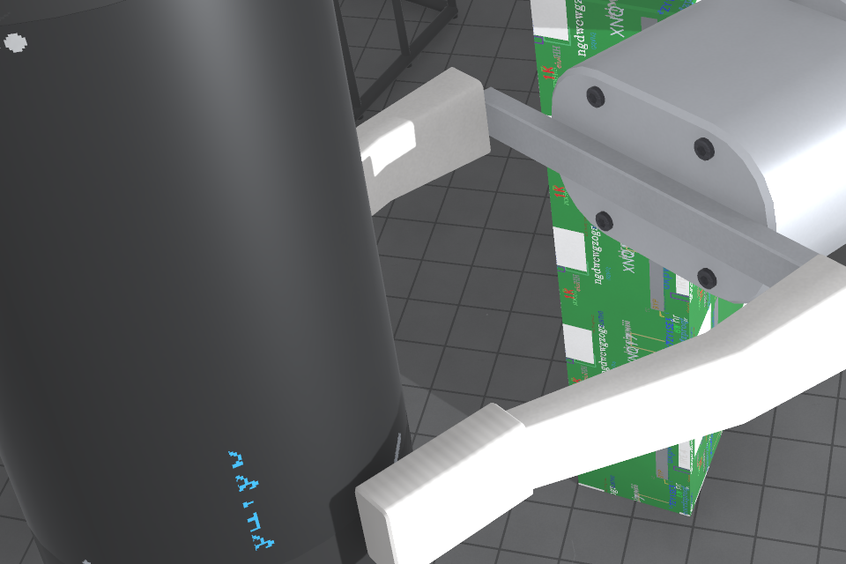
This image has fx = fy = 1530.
Along the camera's viewing axis, point (671,472) is sixty-eight centimetres out.
Looking through the camera, point (722,335) is about twenty-nine centimetres away.
From where the picture was taken, point (745,276) is about thirty-four centimetres away.
In camera coordinates, point (50,327) has a depth of twenty-three centimetres.
Point (416,441) is at a depth of seventy-five centimetres.
